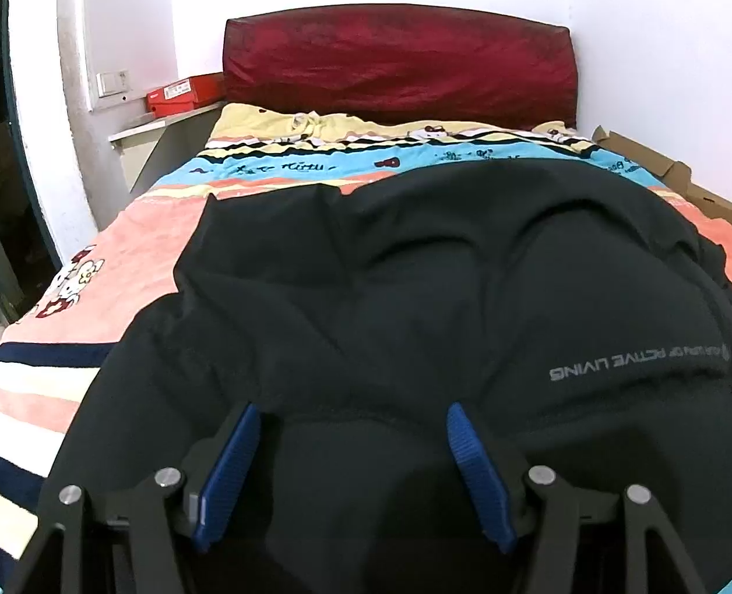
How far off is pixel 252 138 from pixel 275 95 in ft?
0.854

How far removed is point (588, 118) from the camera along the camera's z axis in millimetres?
1163

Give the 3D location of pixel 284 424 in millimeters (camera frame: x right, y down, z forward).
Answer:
(-29, 46, 120)

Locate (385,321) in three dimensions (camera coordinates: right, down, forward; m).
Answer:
(0.008, 0.010, 0.153)

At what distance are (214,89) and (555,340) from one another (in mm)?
1458

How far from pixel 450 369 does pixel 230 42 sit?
1.504 m

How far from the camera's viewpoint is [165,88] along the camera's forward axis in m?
1.010

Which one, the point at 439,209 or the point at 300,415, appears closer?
the point at 300,415

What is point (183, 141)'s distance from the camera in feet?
3.512

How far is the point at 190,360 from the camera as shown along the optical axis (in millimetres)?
138

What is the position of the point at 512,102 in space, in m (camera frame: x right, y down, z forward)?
(0.586, -0.778, 1.181)

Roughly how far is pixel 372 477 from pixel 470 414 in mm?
37

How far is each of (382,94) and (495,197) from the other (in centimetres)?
122.2

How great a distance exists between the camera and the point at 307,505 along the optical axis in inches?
3.80

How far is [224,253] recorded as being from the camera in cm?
17.8

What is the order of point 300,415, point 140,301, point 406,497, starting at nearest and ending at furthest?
point 406,497
point 300,415
point 140,301

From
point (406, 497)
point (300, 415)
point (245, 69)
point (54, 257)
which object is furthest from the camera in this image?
point (245, 69)

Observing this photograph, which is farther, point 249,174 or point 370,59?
point 370,59

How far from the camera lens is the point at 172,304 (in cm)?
16.2

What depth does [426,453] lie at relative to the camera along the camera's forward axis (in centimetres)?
11.1

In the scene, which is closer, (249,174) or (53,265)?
(249,174)

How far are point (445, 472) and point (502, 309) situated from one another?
7.7 cm

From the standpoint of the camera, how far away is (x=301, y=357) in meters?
0.140
